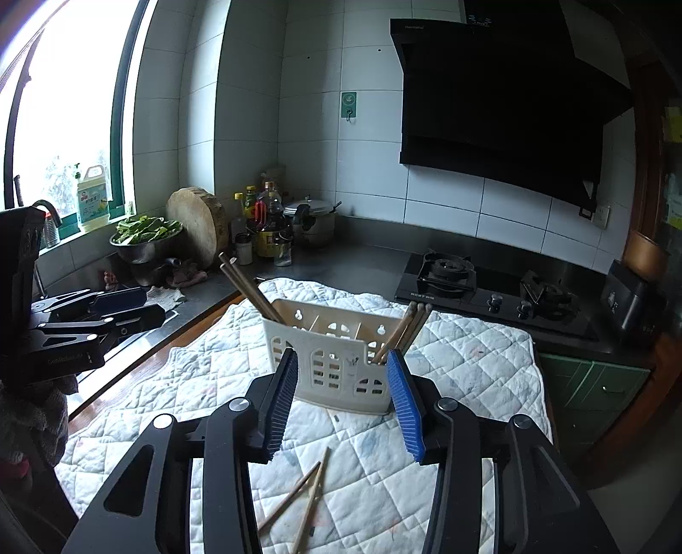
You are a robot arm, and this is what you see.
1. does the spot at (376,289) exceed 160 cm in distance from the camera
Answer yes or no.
no
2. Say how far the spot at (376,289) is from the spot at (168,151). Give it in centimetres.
Just about 102.0 cm.
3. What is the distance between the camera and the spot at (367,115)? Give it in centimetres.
94.2 cm.
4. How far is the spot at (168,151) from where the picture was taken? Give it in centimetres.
I'd say 82.1 cm.
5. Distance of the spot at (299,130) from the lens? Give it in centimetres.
Roughly 107.0 cm from the viewpoint.
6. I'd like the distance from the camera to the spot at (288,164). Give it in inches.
Maybe 46.0 in.
